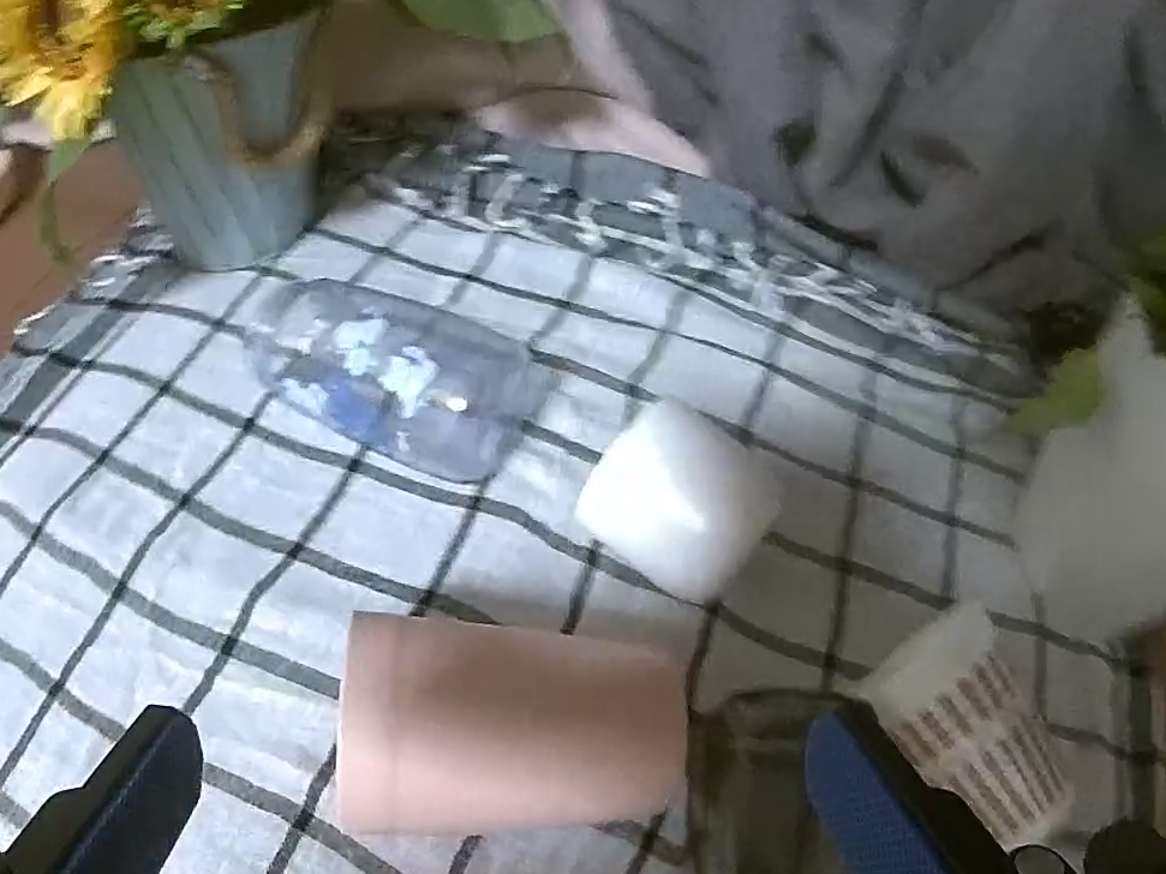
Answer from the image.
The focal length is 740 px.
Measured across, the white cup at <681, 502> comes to 7 cm.
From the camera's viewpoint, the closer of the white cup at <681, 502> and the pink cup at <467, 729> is the pink cup.
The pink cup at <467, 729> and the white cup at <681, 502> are 12 cm apart.
